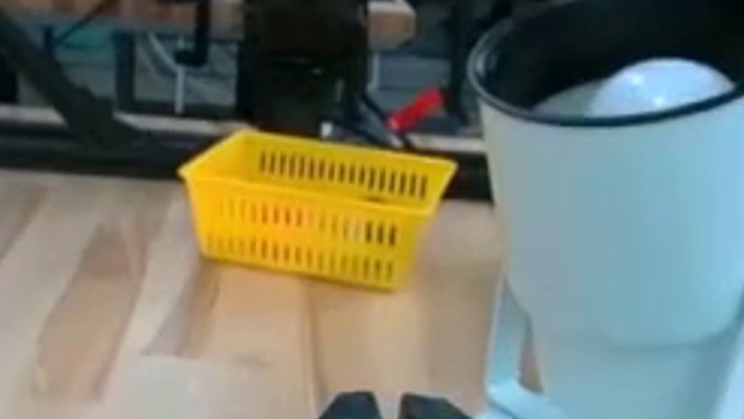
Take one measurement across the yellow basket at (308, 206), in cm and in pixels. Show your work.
Real span ≈ 14.2 cm
Edge pixels: (188, 187), (426, 226)
Span in the image = √((426 - 188)² + (226 - 187)²) = 241 px
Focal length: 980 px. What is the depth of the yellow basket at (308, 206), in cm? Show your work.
Depth = focal length · real span / span in the image = 980 · 14.2 / 241 = 57.7 cm
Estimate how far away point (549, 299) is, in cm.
35.5
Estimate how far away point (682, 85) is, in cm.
31.7
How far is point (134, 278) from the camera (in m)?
0.57
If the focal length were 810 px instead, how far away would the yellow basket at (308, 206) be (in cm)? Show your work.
Depth = focal length · real span / span in the image = 810 · 14.2 / 241 = 47.7 cm
